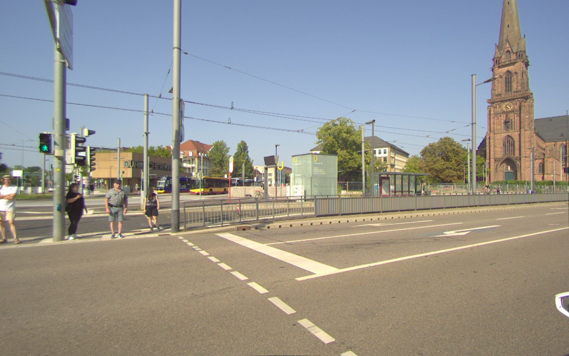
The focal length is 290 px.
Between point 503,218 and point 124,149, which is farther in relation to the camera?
point 124,149

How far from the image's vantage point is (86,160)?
52.6ft

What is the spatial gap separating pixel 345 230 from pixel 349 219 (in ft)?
12.4

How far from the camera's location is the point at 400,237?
786cm

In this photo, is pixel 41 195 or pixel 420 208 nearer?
pixel 420 208

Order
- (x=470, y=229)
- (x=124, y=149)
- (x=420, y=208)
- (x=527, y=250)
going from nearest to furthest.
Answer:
(x=527, y=250) → (x=470, y=229) → (x=420, y=208) → (x=124, y=149)

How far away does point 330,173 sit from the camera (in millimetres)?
27736

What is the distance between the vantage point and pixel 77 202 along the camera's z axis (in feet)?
29.2

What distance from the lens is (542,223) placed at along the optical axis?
10.9 m

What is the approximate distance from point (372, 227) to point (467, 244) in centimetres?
351

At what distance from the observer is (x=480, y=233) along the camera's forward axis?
8.64 m

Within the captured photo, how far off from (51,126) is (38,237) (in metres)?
3.15

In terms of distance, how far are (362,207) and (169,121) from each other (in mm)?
9651

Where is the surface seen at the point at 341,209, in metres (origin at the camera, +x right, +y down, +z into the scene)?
(2.62, 1.32, 13.85)

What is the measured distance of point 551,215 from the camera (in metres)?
14.0

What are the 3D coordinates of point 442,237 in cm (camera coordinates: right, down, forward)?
(419, 148, 785)

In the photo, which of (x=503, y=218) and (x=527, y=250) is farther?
(x=503, y=218)

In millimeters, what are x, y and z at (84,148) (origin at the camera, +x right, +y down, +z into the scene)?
(-11076, -1683, 15988)

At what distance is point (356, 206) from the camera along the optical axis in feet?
47.4

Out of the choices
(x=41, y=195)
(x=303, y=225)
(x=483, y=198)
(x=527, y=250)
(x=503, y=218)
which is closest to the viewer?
(x=527, y=250)

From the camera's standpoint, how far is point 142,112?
18889mm

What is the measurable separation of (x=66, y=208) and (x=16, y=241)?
1354mm

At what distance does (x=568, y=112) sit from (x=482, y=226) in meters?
32.4
